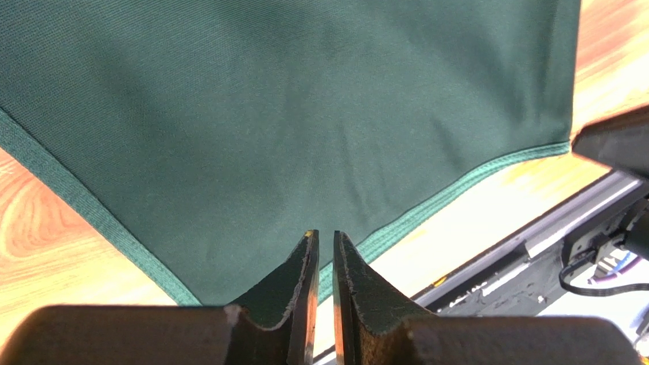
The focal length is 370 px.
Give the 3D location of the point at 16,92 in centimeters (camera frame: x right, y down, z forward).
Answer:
(-9.6, -2.8, 11.7)

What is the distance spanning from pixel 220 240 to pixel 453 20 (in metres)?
0.153

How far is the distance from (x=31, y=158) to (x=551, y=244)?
0.383m

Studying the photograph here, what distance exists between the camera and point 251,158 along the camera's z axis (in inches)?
6.46

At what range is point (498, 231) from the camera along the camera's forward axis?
289 millimetres

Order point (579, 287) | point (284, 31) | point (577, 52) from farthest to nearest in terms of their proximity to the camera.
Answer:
point (579, 287), point (577, 52), point (284, 31)

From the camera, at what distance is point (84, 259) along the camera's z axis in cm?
15.1

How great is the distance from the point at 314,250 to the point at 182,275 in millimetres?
88

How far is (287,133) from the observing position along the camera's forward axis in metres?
0.167

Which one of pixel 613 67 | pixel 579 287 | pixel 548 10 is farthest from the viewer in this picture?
pixel 579 287

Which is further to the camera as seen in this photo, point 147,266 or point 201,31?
point 147,266

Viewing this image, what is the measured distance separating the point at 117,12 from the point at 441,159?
0.173 m

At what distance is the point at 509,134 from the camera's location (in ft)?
0.774

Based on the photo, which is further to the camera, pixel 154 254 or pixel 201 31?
pixel 154 254

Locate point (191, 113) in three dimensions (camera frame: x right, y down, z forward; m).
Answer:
(-0.051, -0.026, 0.144)

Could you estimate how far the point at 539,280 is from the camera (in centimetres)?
36.1

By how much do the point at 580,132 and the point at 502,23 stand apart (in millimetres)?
70

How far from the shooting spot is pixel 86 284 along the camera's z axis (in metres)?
0.156

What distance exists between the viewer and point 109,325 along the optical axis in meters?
0.032

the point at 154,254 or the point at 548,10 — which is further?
the point at 548,10

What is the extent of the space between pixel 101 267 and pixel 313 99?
11.5 cm

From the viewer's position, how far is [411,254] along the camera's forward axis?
0.824ft

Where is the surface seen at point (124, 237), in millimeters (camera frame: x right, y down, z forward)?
(-83, 23, 154)
